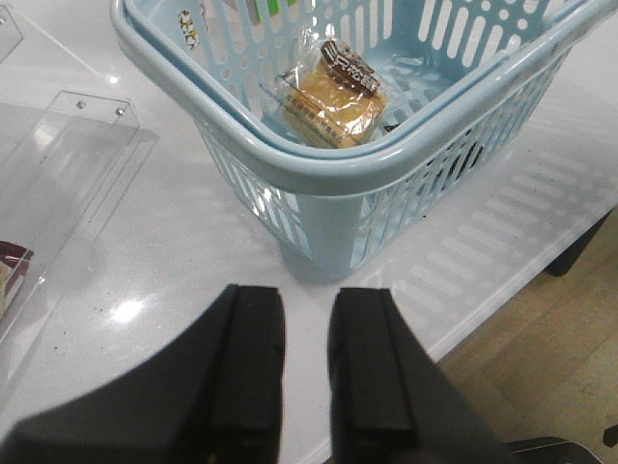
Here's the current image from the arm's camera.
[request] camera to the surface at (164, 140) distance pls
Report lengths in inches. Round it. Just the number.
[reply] 19
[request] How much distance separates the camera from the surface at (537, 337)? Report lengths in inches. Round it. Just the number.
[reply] 45
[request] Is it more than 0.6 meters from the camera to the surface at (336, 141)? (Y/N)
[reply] N
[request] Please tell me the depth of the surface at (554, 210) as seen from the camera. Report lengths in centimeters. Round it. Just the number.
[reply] 41
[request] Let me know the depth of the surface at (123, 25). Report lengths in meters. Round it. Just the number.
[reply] 0.28
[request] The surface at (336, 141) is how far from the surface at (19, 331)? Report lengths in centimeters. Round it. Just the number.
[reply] 29
